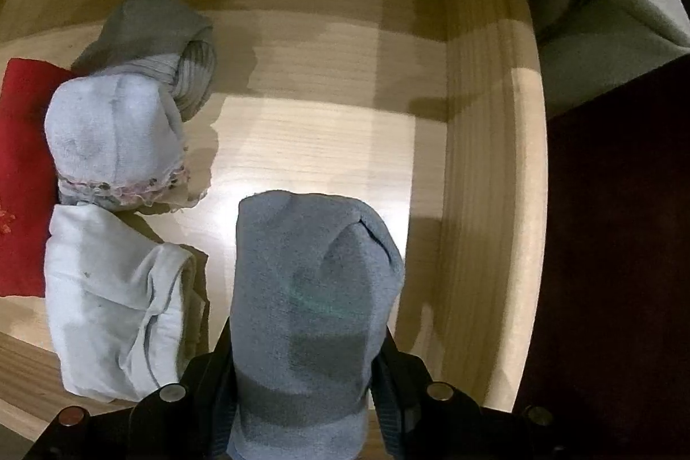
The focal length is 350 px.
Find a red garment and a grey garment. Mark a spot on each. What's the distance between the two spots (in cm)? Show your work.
Red garment: at (17, 197), depth ≈ 12.3 cm
Grey garment: at (321, 270), depth ≈ 8.7 cm
Difference across the image ≈ 14.2 cm
Depth difference = 12.3 − 8.7 = 3.6 cm
Straight-line distance = √(difference across the image² + depth difference²) = √(14.2² + 3.6²) = 14.6 cm
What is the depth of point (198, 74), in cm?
14.8
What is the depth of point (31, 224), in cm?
13.2
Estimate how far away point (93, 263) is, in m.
0.136
